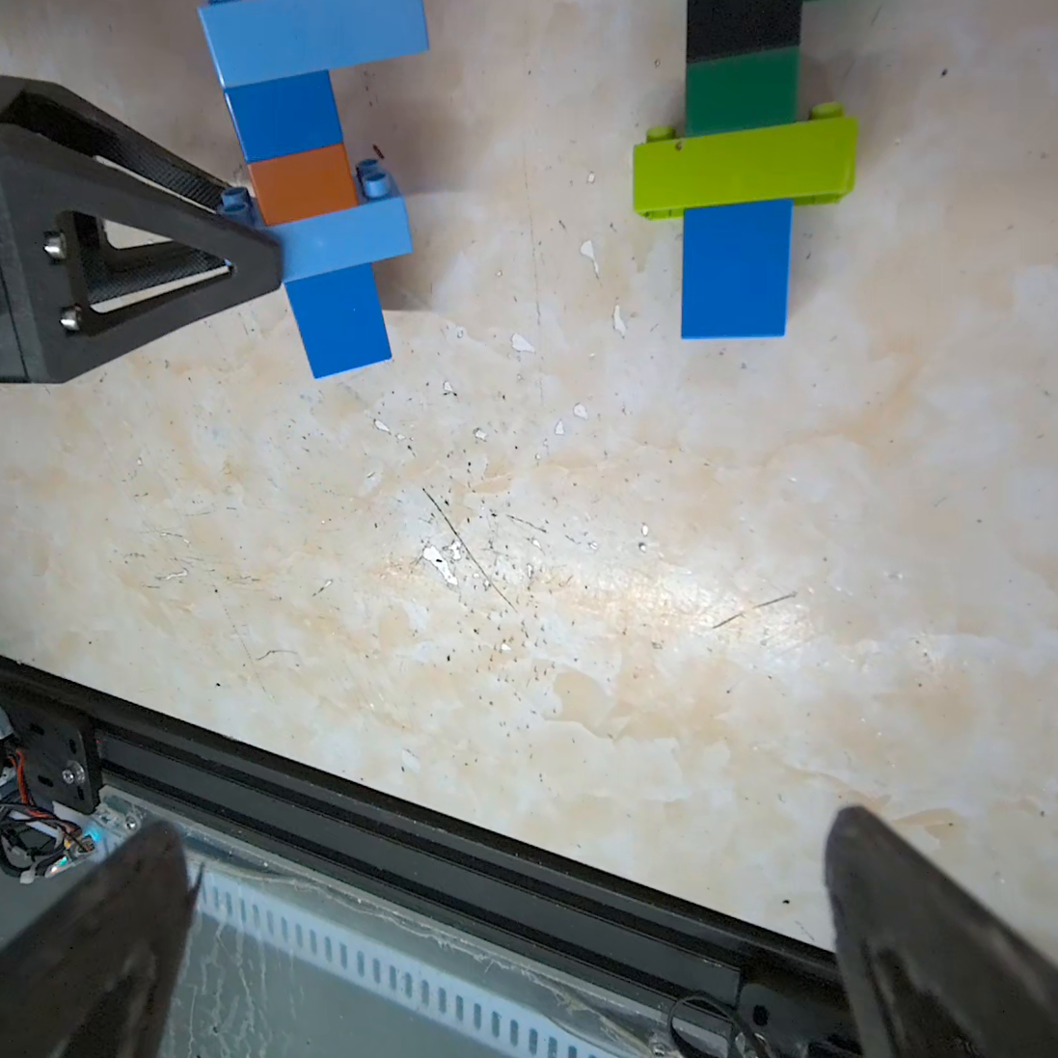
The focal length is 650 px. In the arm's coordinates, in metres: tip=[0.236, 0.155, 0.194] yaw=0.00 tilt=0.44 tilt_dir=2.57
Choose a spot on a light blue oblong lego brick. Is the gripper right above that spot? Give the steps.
Light blue oblong lego brick: pixel (315, 30)
Going straight down, the gripper lands at: (673, 514)
Offset right in the image ≈ -0.105 m
Offset up in the image ≈ 0.149 m
Image right, in the arm's axes = (cos(yaw), sin(yaw)) = (cos(0.00), sin(0.00)) = (1.000, 0.000)
Image up, in the arm's axes = (-sin(yaw), cos(yaw)) = (0.000, 1.000)
Move = offset right * image right + offset up * image up = -0.105 * (1.000, 0.000) + 0.149 * (0.000, 1.000) = (-0.105, 0.149) m
Target = tip + move = (0.236, 0.155) + (-0.105, 0.149) = (0.131, 0.304) m
Distance to move = sqrt((-0.105)^2 + 0.149^2) = 0.182 m
Lined up (within 0.02 m)? 0.182 >= 0.02, so no
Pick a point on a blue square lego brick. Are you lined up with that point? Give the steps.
Blue square lego brick: pixel (733, 291)
Going straight down, the gripper lands at: (673, 514)
Offset right in the image ≈ 0.018 m
Offset up in the image ≈ 0.080 m
Image right, in the arm's axes = (cos(yaw), sin(yaw)) = (cos(0.00), sin(0.00)) = (1.000, 0.000)
Image up, in the arm's axes = (-sin(yaw), cos(yaw)) = (0.000, 1.000)
Move = offset right * image right + offset up * image up = 0.018 * (1.000, 0.000) + 0.080 * (0.000, 1.000) = (0.018, 0.080) m
Target = tip + move = (0.236, 0.155) + (0.018, 0.080) = (0.254, 0.235) m
Distance to move = sqrt(0.018^2 + 0.080^2) = 0.082 m
Lined up (within 0.02 m)? 0.082 >= 0.02, so no
